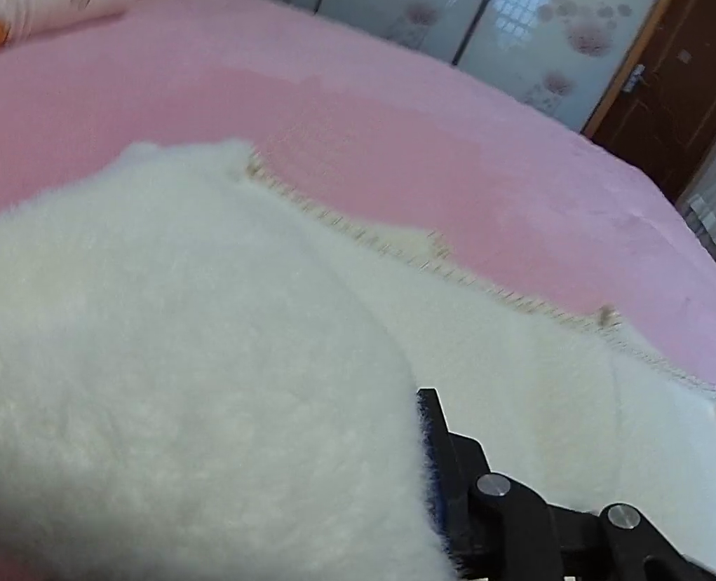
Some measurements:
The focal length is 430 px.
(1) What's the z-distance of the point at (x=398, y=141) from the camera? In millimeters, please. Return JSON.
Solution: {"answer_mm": 502}
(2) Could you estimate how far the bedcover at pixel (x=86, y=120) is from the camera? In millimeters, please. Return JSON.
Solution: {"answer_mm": 309}
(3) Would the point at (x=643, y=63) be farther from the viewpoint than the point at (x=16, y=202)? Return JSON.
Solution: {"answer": true}
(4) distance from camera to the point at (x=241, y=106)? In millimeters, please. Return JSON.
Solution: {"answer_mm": 426}
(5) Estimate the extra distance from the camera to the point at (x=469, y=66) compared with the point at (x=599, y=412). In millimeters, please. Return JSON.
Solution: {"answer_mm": 1491}
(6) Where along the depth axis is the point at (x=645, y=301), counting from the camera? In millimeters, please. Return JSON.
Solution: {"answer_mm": 444}
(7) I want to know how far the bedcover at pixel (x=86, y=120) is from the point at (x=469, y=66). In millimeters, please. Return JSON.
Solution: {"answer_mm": 1830}
